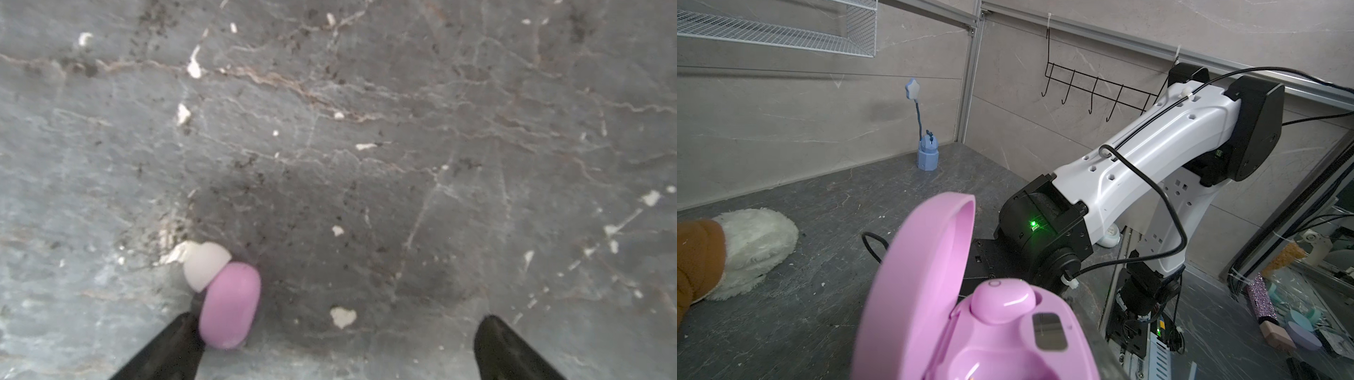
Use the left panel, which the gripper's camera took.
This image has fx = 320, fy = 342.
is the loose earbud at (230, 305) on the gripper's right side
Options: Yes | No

No

